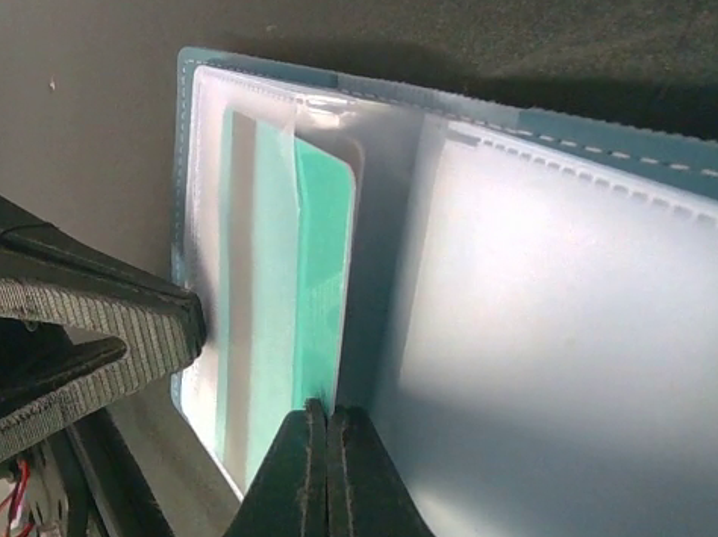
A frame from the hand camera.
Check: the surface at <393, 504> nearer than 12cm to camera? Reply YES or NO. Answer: YES
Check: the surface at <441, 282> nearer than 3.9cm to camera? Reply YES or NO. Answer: NO
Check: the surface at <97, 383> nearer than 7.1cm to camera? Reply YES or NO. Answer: NO
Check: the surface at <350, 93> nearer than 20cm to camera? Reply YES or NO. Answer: YES
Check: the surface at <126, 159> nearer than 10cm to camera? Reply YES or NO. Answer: NO
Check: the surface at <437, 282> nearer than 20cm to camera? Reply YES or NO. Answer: YES
